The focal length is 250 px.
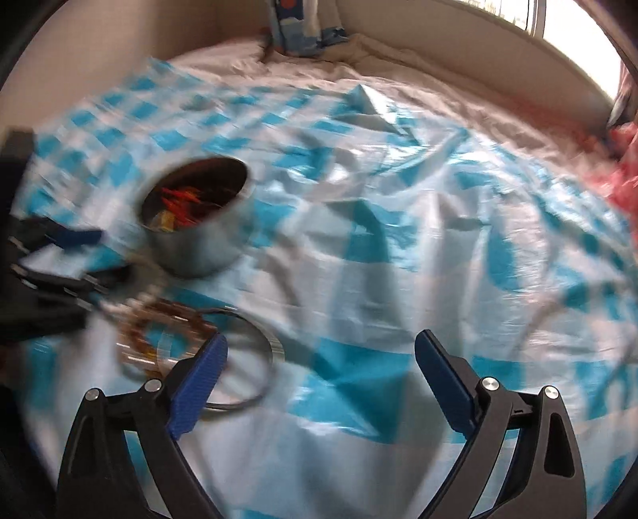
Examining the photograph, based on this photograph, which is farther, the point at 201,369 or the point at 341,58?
the point at 341,58

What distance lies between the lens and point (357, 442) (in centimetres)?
9.5

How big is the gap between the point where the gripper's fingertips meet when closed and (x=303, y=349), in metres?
0.017

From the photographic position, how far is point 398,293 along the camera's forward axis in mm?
151

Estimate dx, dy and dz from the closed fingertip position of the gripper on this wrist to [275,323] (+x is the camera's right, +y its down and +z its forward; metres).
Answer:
(-0.028, -0.003, 0.015)

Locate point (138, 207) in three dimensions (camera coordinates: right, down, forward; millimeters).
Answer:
(-141, -47, 147)

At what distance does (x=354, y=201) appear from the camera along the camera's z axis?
0.191 metres

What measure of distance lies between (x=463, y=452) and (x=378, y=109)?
1.506ft

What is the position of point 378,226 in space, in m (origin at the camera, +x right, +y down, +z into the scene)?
(0.042, -0.030, 0.175)

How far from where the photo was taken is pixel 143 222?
147 mm

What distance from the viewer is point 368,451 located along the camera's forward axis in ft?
0.295

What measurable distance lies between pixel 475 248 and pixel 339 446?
0.147 meters

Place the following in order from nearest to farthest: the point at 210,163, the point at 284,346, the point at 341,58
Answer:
the point at 284,346 → the point at 210,163 → the point at 341,58

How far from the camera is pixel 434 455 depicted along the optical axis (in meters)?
0.081

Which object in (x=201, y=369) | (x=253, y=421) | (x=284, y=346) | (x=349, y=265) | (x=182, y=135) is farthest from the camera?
(x=182, y=135)

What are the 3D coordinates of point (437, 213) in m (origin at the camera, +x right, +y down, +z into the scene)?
(0.101, -0.047, 0.191)

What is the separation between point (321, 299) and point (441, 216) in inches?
4.89

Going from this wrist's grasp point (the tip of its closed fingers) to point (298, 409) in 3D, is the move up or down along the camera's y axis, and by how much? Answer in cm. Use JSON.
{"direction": "down", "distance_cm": 3.5}

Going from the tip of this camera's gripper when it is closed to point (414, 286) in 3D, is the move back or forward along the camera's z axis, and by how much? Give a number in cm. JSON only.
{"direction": "forward", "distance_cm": 2.4}

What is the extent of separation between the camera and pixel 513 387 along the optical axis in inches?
4.18

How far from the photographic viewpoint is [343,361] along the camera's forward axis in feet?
0.434

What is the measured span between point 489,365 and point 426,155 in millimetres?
235

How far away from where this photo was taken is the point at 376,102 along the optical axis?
1.200 ft

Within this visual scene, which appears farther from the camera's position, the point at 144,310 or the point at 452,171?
the point at 452,171

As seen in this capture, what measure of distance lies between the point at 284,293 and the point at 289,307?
1.0cm

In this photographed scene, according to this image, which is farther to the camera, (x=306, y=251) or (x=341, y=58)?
(x=341, y=58)

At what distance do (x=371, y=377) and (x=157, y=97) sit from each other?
0.664 m
